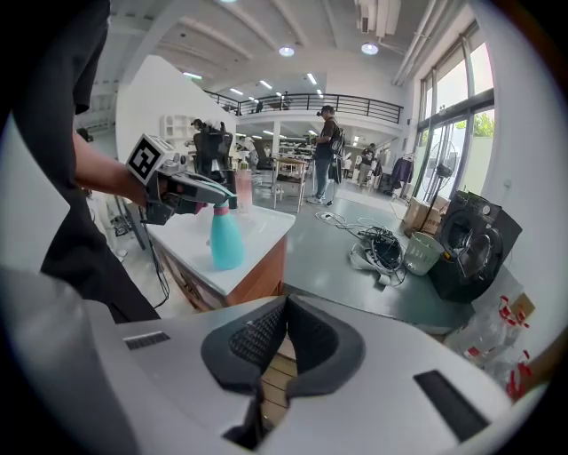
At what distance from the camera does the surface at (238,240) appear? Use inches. 12.1 inches
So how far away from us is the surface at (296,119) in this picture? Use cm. 489.5 centimeters
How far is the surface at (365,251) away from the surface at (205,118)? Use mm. 5511 millimeters
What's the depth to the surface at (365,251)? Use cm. 120.2 centimeters
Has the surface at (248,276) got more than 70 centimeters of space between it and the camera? no
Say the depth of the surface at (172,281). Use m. 1.044 meters
